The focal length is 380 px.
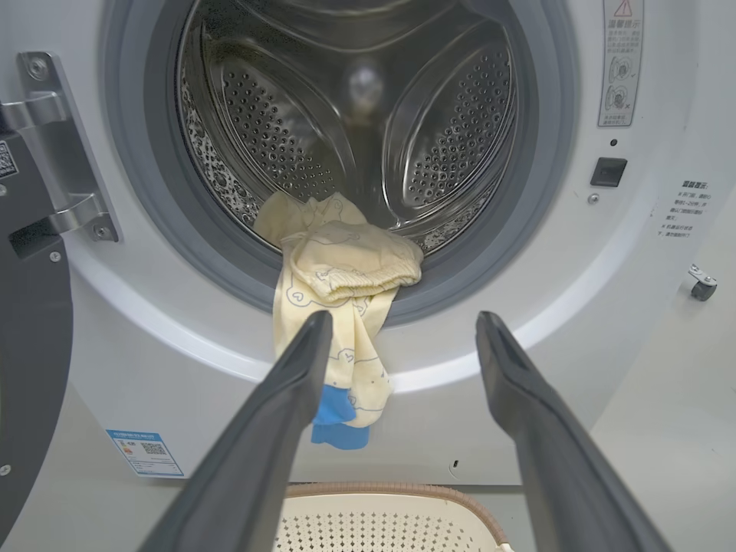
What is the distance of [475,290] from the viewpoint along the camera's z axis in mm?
340

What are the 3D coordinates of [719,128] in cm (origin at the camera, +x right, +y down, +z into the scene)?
(24.2, -10.2, 22.3)

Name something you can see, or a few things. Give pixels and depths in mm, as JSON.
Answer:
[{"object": "washing machine", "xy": [680, 93], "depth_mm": 218}]

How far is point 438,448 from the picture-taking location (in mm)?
460

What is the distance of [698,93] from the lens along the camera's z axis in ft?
0.698

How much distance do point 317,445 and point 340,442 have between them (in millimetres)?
72

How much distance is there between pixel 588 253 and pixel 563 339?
8.8cm

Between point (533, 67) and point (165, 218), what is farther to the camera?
point (165, 218)

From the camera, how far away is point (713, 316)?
844 mm

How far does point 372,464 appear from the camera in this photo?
0.486 meters

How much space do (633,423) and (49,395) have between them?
2.583 ft

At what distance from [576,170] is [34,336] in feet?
1.331

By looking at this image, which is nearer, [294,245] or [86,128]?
[86,128]

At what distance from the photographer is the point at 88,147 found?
0.280 metres

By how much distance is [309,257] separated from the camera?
0.365 meters

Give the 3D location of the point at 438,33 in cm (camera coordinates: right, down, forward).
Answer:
(9.8, -33.8, 49.7)

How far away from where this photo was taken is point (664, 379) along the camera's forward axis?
688 mm

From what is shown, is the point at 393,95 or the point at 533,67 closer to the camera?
the point at 533,67
